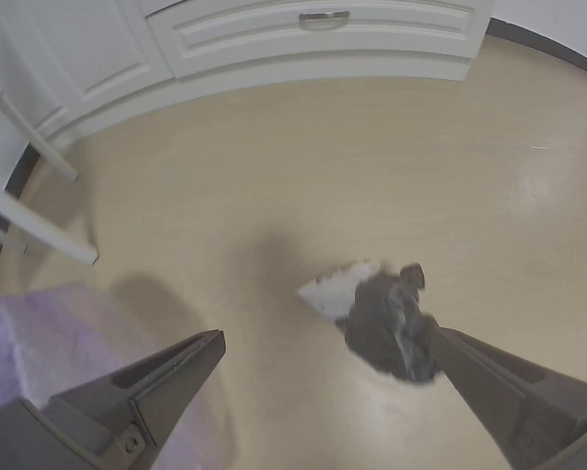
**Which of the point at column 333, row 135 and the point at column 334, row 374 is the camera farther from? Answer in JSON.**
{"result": "point at column 333, row 135"}

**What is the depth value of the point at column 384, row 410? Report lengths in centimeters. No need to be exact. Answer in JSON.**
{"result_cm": 23}

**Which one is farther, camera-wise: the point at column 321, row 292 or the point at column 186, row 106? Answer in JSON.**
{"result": "point at column 186, row 106"}

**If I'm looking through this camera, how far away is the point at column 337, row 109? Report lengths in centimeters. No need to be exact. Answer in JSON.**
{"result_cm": 45}

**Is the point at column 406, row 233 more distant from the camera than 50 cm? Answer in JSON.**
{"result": false}

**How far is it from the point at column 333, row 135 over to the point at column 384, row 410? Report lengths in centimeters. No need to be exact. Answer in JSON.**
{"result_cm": 47}

